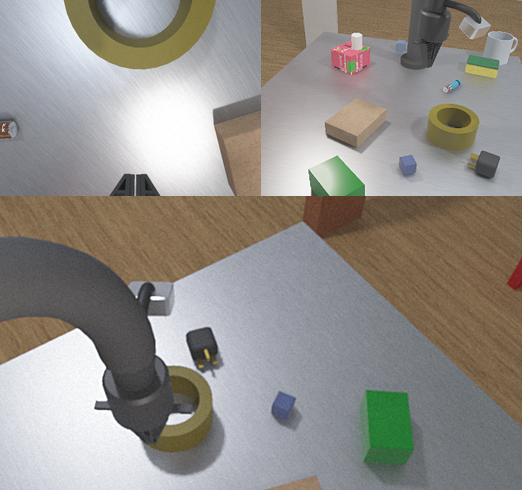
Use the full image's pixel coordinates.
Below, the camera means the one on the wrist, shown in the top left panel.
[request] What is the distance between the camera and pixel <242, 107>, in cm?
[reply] 26.3 cm
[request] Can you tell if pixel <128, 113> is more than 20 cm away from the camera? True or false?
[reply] true
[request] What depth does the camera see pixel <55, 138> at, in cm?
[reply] 27.6 cm
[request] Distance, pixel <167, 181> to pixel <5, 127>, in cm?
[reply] 19.0 cm
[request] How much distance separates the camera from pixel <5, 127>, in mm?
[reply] 253 mm
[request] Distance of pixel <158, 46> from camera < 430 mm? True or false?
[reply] true
